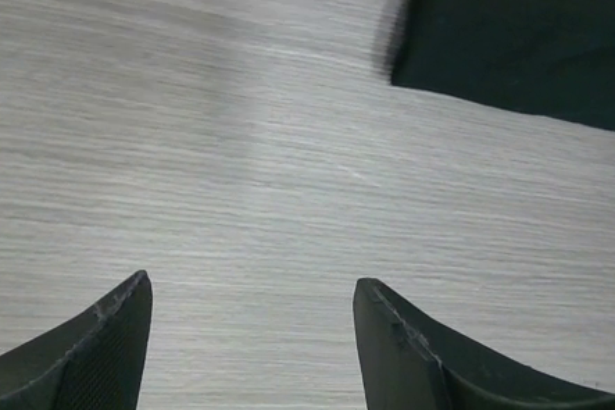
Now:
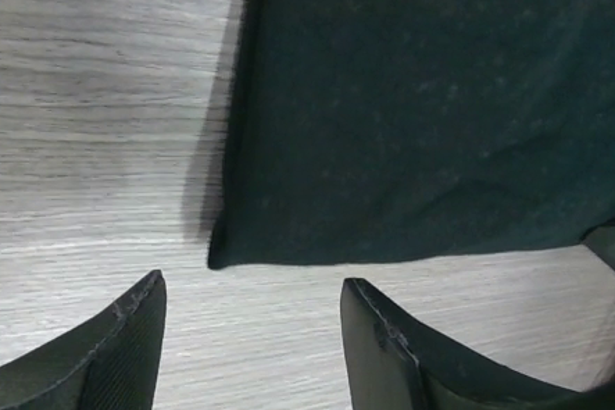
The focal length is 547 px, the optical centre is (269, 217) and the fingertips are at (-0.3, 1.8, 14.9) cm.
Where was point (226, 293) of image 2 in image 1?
[396, 127]
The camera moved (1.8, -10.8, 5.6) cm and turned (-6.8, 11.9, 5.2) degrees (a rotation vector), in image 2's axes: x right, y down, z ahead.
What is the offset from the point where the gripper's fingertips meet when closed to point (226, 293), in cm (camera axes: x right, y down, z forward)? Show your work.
Same point in image 1: (396, 127)
Lens distortion: small
With the camera's turn undone = (396, 127) rotated by (6.8, -11.9, -5.2) degrees = (270, 55)
Disparity in y = 55 - 293 = -238 px
Pixels from centre = 55 - 217 = -162 px
Depth = (focal length * move down - pixels from centre * move ahead) / disparity = (547 * (-10.8) - (-162) * 5.6) / (-238) = (-5907.6 - (-907.2)) / (-238) = -5000.4 / (-238) = 21.0 cm
Right of the camera = (x - centre x) * depth / focal length = (226 - 269) * 21.0 / 547 = -1.7 cm
Down from the camera = (y - centre y) * depth / focal length = (293 - 217) * 21.0 / 547 = 2.9 cm
Offset = (right, down, depth) - fingertips = (-1.7, 2.9, 21.0) - (-0.3, 1.8, 14.9) = (-1.4, 1.1, 6.1) cm
Between the fingers? no
